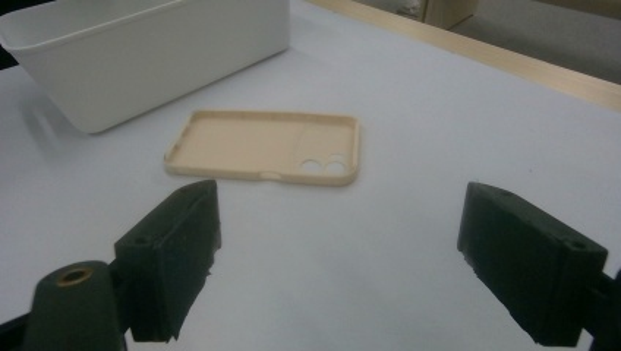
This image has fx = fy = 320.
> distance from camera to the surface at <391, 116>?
314 millimetres
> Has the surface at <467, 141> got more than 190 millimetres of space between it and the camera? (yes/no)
yes
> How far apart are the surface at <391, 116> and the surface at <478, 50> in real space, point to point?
220 millimetres
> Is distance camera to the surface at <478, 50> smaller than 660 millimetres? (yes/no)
yes
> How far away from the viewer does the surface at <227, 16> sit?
331 millimetres
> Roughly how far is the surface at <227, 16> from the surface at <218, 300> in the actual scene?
279 millimetres
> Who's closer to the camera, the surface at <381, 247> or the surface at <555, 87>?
the surface at <381, 247>
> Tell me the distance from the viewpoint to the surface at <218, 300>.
200 millimetres
